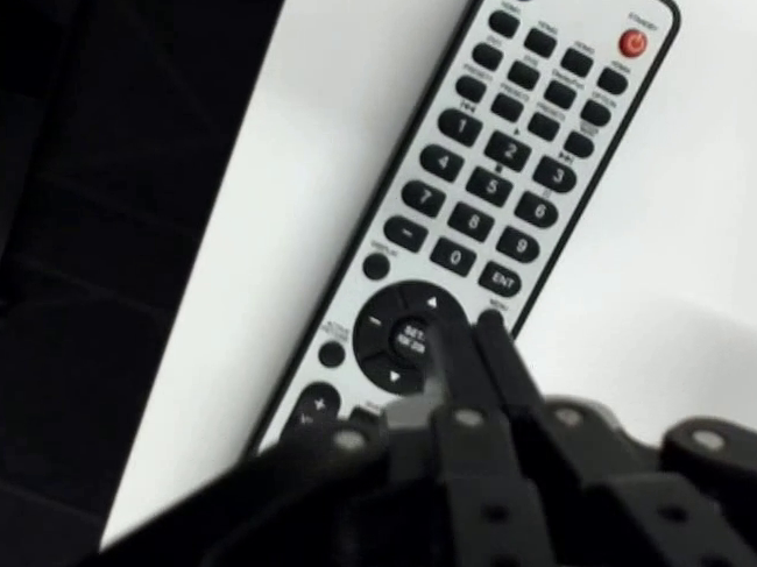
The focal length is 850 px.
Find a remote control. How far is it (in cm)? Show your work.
Location: (565, 34)
Edge pixels: (381, 181), (551, 266)
Size in the image = √((551 - 381)² + (266 - 181)²) = 190 px
Real size ≈ 5.0 cm
Depth = focal length × real size / size in the image = 850 × 5.0 / 190 = 22.4 cm
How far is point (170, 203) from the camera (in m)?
0.908
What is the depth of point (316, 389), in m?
0.228
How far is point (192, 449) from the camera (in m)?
0.243
